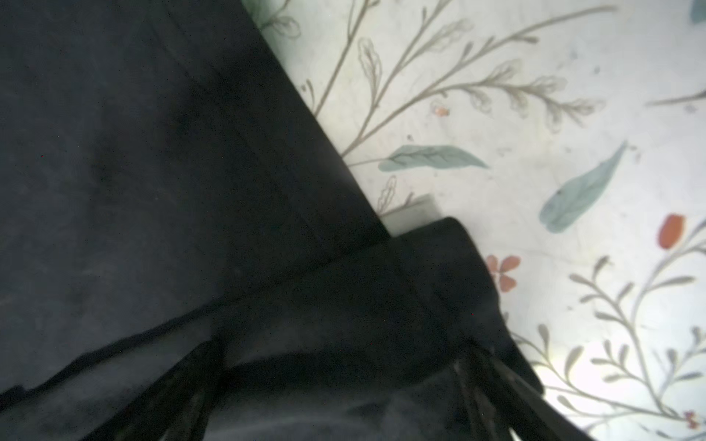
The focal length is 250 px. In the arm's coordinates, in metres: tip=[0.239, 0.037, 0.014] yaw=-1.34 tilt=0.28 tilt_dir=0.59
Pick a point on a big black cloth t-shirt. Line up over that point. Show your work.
Big black cloth t-shirt: pixel (179, 192)
Spot straight below the gripper: (338, 356)
Error right in the image ≈ -0.056 m
Error up in the image ≈ 0.058 m
Image right, in the arm's axes = (cos(yaw), sin(yaw)) = (cos(-1.34), sin(-1.34)) = (0.229, -0.973)
Image up, in the arm's axes = (-sin(yaw), cos(yaw)) = (0.973, 0.229)
Move = error right * image right + error up * image up = -0.056 * (0.229, -0.973) + 0.058 * (0.973, 0.229) = (0.044, 0.068) m
Goal = tip + move = (0.239, 0.037) + (0.044, 0.068) = (0.283, 0.105) m
Length of the move = sqrt(0.044^2 + 0.068^2) = 0.081 m
Lined up to begin with (within 0.02 m)? 0.081 >= 0.02, so no
